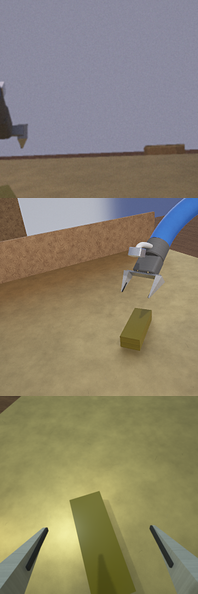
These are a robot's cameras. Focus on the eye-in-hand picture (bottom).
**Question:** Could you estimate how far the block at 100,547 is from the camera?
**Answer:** ~17.7 centimetres

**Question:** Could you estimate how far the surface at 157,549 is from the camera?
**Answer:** ~20.6 centimetres

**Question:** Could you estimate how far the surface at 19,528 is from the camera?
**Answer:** ~23.4 centimetres

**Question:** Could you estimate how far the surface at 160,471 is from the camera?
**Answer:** ~27.4 centimetres

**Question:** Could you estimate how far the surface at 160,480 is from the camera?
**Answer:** ~26.5 centimetres

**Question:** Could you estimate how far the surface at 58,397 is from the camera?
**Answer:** ~43.2 centimetres

